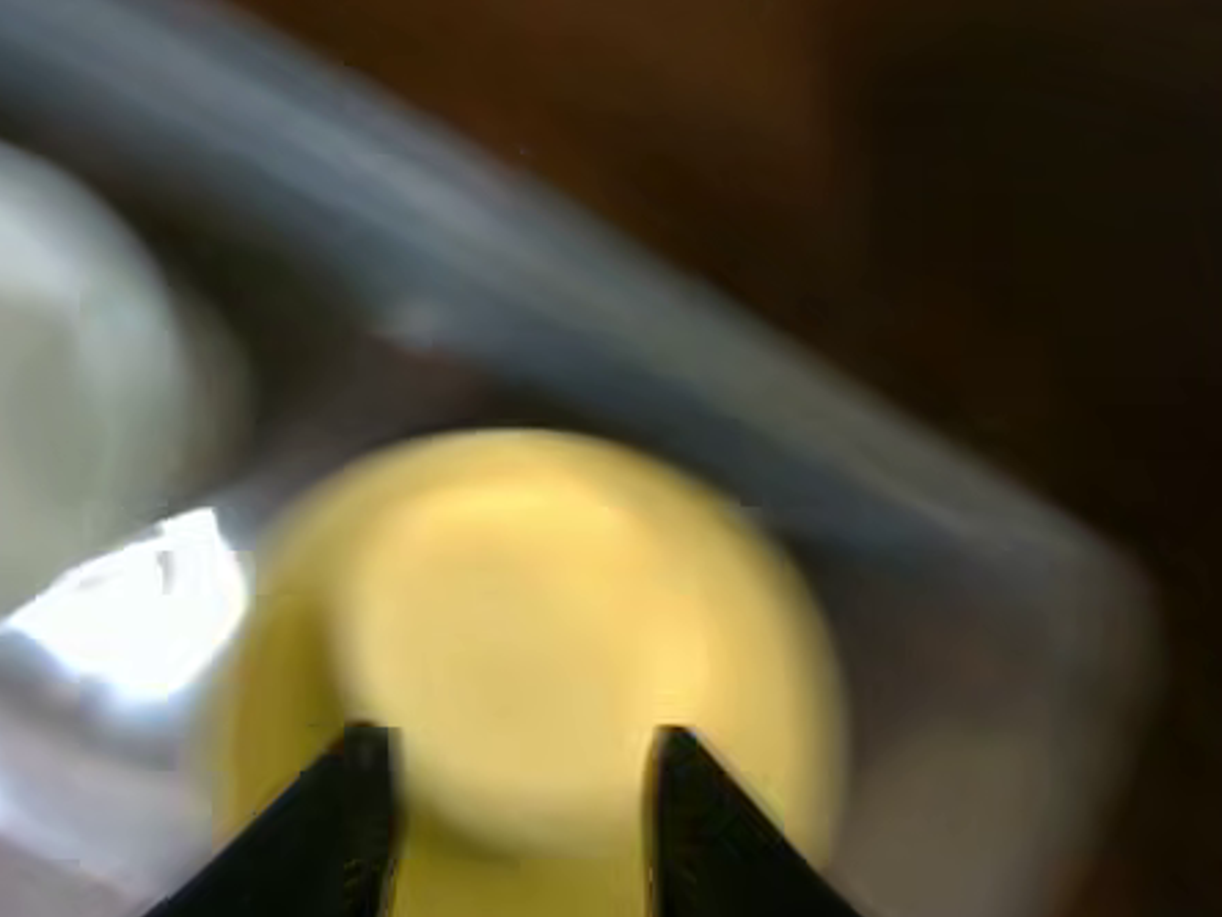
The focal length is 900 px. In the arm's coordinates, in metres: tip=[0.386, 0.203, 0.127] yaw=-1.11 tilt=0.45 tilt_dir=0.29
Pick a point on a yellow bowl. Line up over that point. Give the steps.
Yellow bowl: at (549, 640)
Where the gripper would land: (473, 622)
Offset right in the image ≈ 0.018 m
Offset up in the image ≈ -0.004 m
Image right, in the arm's axes = (cos(yaw), sin(yaw)) = (cos(-1.11), sin(-1.11)) = (0.445, -0.896)
Image up, in the arm's axes = (-sin(yaw), cos(yaw)) = (0.896, 0.445)
Move = offset right * image right + offset up * image up = 0.018 * (0.445, -0.896) + (-0.004) * (0.896, 0.445) = (0.004, -0.018) m
Target = tip + move = (0.386, 0.203) + (0.004, -0.018) = (0.390, 0.185) m
Length of the move = sqrt(0.004^2 + (-0.018)^2) = 0.018 m
Already lined up (within 0.02 m)? 0.018 < 0.02, so yes
